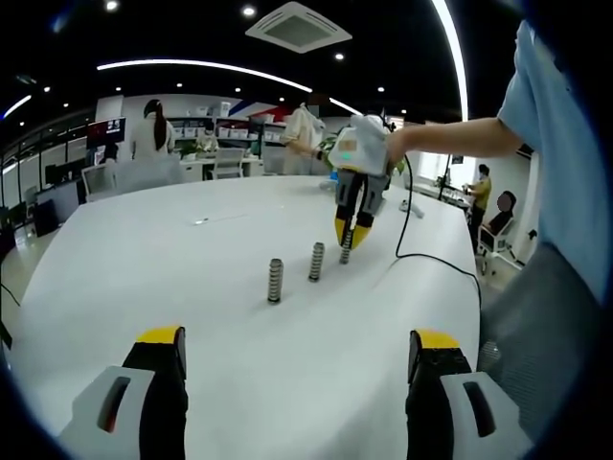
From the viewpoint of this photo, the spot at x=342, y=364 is 16.2 cm away.
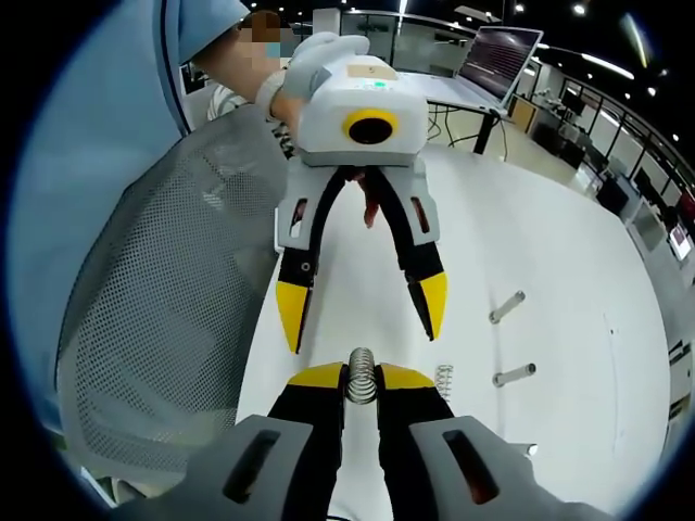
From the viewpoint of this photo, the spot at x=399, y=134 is 10.6 cm away.
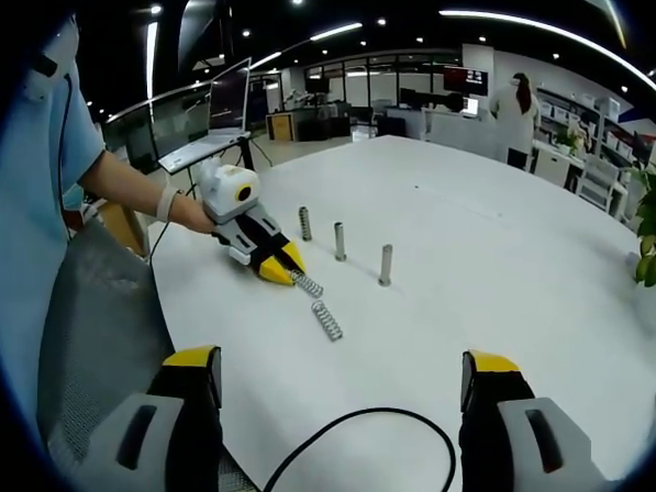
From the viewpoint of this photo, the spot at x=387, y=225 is 40.7 cm away.
